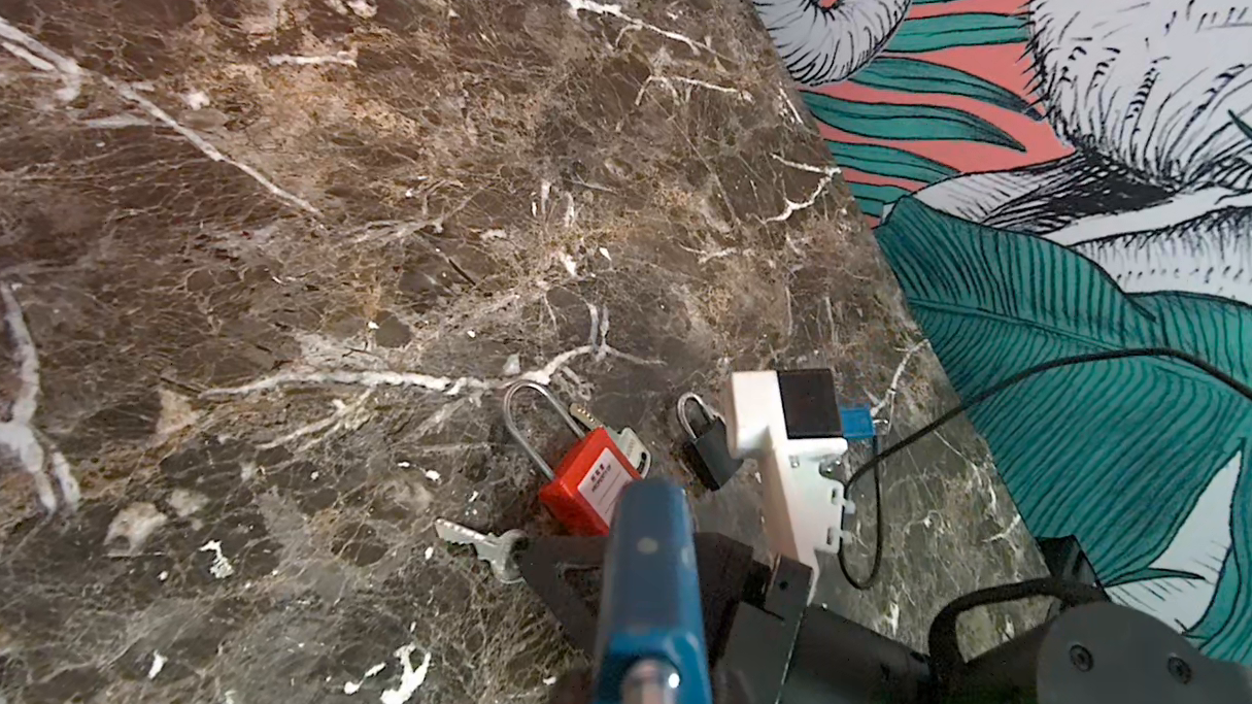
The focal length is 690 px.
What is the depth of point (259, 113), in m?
0.30
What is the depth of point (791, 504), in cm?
27.1
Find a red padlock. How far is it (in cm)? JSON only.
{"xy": [595, 474], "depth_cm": 31.5}
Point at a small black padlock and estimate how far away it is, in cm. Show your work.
Location: (704, 448)
Endpoints: (685, 393), (722, 485)
Size in pixels = √((722 − 685)² + (485 − 393)²) = 99 px
Physical size ≈ 5.3 cm
Distance = focal length × physical size / size in pixels = 690 × 5.3 / 99 = 36.9 cm
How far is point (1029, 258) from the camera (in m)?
0.67
